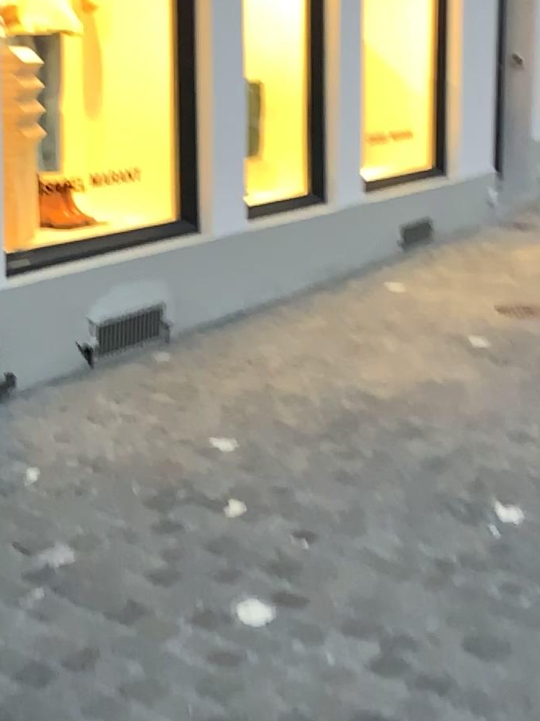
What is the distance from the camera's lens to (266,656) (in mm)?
2854

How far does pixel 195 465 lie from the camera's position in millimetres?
3995

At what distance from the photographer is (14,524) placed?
353 cm

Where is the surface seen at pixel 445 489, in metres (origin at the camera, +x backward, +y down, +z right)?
(-3.83, 0.38, 0.52)

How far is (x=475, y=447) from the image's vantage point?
13.7ft

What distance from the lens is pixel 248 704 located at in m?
2.67

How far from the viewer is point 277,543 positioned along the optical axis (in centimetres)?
344

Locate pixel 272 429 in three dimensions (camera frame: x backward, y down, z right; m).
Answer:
(-4.32, 0.23, 0.01)

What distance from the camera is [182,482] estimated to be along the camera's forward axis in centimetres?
385

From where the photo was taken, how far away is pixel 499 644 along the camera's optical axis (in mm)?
2925

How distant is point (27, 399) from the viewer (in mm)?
4650
